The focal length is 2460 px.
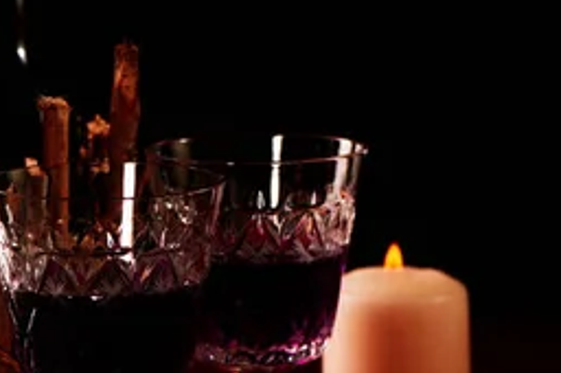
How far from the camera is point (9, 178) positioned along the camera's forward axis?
6.44 ft

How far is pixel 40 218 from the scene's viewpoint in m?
1.93

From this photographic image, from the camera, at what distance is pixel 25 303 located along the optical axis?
193 cm

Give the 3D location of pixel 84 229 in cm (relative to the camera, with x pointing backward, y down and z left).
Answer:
(-194, 3, 15)

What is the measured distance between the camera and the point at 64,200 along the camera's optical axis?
6.32 ft

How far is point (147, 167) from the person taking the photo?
2098mm

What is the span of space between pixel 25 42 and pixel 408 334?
510 millimetres

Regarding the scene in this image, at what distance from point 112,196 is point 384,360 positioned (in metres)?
0.41

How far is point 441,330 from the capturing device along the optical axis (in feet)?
7.91

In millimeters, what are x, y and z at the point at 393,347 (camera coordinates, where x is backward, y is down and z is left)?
(-2402, 157, -110)

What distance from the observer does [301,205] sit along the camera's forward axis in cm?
212

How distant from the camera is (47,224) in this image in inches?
75.9

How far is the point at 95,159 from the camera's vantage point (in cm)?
213

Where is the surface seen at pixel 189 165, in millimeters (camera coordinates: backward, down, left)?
(-2067, -17, 76)
